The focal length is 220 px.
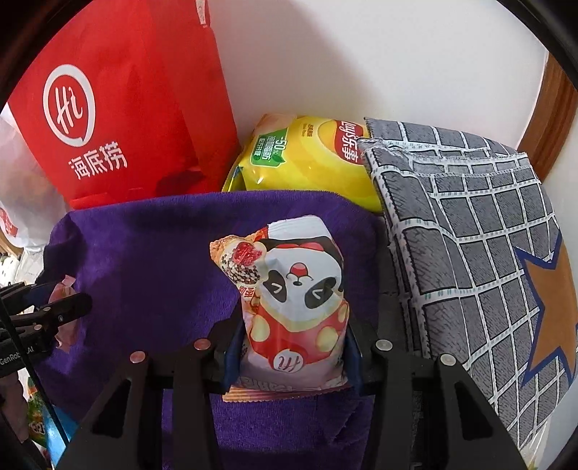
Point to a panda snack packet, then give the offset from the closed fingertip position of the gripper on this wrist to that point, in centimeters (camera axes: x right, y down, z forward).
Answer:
(298, 300), offset (0.1, -1.7, -5.0)

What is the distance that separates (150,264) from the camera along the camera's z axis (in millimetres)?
169

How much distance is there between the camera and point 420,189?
0.429ft

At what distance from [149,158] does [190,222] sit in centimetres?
6.7

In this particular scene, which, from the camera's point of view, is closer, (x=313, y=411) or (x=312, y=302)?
(x=312, y=302)

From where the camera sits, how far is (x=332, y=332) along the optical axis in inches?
3.14

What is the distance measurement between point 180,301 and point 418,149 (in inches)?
9.38

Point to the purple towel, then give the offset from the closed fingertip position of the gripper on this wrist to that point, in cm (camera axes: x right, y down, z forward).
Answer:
[152, 260], offset (-12.8, -2.3, 4.2)

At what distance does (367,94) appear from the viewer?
201 millimetres

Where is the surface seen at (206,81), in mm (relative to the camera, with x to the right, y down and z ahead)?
(-70, -132, 133)

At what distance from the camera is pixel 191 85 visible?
112mm

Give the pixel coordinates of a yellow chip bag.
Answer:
(307, 159)

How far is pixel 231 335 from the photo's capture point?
3.20 inches

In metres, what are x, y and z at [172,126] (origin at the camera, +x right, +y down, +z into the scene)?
(-0.080, -0.079, 0.115)

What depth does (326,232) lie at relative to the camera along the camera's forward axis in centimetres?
9.9

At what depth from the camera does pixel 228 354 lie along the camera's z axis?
7.2cm

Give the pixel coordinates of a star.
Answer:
(551,301)

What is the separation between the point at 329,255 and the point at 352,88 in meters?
0.215

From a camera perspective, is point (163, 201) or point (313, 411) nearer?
point (313, 411)

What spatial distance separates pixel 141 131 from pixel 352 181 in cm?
16.8
